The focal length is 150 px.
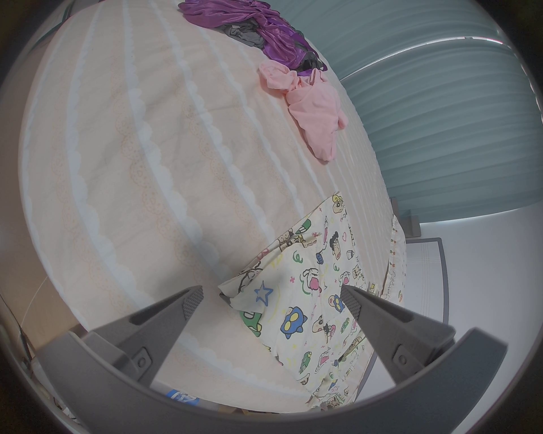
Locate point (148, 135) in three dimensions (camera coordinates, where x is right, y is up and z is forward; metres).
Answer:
(-0.124, 0.083, 0.111)

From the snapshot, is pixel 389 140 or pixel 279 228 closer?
pixel 279 228

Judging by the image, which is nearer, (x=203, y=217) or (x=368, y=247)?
(x=203, y=217)

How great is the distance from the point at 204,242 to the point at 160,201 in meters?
0.06

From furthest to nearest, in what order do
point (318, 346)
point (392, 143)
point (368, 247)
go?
1. point (392, 143)
2. point (368, 247)
3. point (318, 346)

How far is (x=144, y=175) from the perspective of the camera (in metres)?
0.11

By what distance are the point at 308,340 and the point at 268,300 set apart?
145mm

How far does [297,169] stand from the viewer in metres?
0.25

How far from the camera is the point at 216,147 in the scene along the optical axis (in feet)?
0.53

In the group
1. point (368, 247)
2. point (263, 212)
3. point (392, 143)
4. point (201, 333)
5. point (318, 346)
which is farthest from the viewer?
point (392, 143)

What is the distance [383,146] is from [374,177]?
695 millimetres

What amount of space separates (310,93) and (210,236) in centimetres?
31.3

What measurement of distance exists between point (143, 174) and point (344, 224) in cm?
37.9

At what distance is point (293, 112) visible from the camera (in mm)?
263

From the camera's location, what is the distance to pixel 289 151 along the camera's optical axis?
244 mm

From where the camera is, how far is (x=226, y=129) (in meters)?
0.17

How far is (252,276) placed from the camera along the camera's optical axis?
13.9 cm

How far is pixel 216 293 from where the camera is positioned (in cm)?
13.6

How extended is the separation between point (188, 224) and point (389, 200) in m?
1.41

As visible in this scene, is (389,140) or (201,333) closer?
(201,333)

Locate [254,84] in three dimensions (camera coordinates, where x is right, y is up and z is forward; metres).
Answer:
(-0.028, 0.247, 0.214)

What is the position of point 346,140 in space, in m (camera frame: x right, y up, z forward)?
(0.284, 0.285, 0.472)

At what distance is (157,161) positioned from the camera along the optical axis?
0.12m
